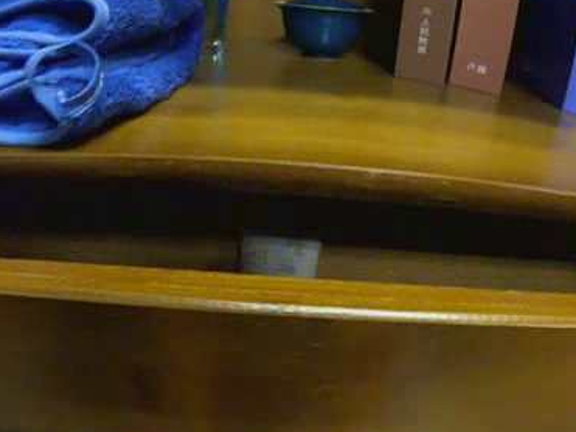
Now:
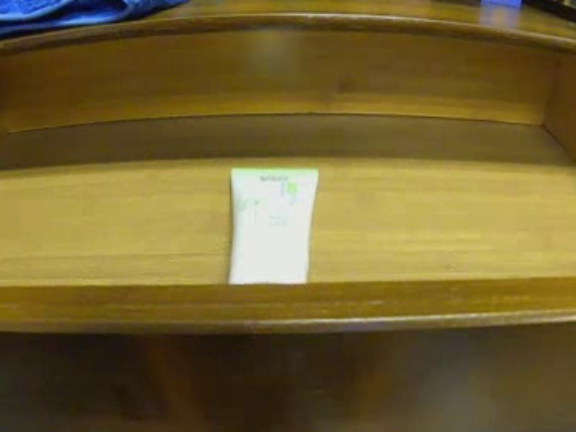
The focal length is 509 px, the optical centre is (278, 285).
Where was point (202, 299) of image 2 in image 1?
moved
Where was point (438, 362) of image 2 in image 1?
on the gripper
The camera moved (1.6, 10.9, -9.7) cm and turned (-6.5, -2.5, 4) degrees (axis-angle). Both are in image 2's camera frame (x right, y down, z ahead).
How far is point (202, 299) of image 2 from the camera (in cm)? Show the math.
Match in image 1: it moved, so can't triangulate
Estimated depth ≈ 10.6 cm
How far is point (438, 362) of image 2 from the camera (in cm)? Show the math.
Match in image 1: it moves with the camera, so can't triangulate
Estimated depth ≈ 10.9 cm
